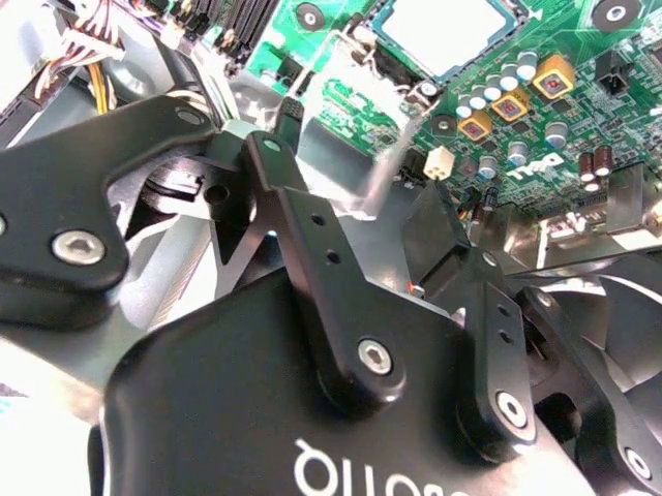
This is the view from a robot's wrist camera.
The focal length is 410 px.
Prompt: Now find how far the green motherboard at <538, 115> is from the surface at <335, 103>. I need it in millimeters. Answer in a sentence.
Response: A straight line from the surface at <335, 103> to the green motherboard at <538, 115> would be 93 millimeters long.

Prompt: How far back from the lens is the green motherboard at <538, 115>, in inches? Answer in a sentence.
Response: Looking through the camera, the green motherboard at <538, 115> is about 6.7 inches away.

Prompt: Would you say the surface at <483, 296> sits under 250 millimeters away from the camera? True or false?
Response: true

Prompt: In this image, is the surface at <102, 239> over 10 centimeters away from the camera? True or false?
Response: false

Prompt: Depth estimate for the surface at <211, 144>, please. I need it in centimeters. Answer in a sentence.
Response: The distance from the camera to the surface at <211, 144> is 10.8 centimeters.

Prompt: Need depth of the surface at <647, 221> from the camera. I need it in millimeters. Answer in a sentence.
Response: From the lens, the surface at <647, 221> is about 160 millimeters away.

